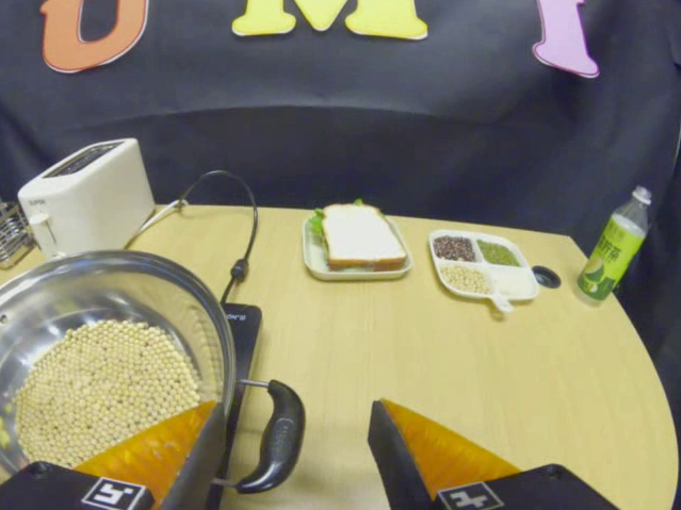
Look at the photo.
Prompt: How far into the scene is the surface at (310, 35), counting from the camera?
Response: Depth: 51.0cm.

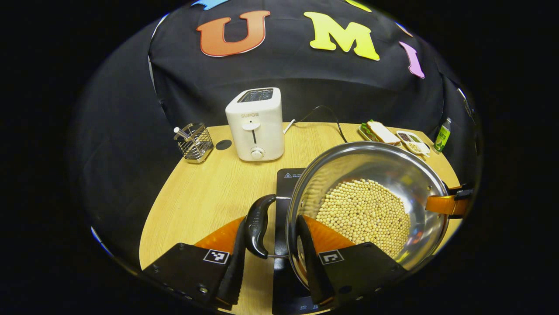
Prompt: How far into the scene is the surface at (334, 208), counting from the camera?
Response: Depth: 17.6cm.

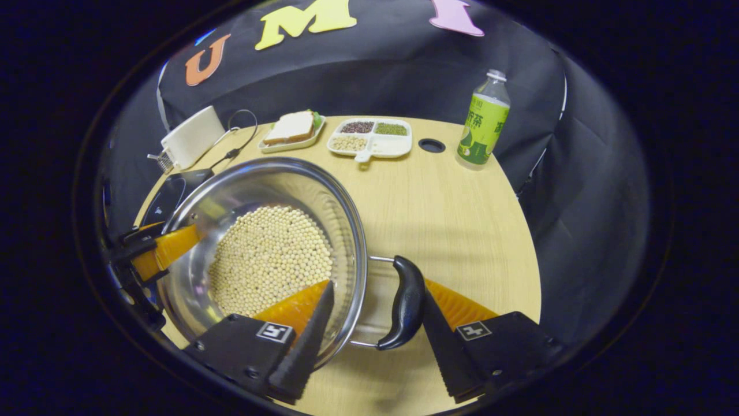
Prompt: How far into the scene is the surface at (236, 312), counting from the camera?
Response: Depth: 14.2cm.

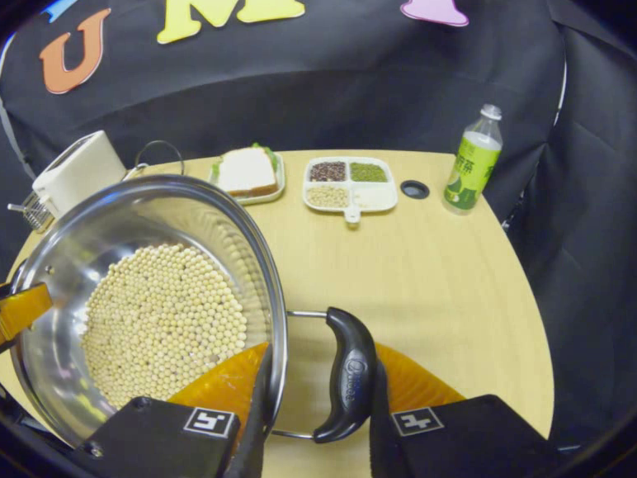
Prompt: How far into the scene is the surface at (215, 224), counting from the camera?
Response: Depth: 18.6cm.

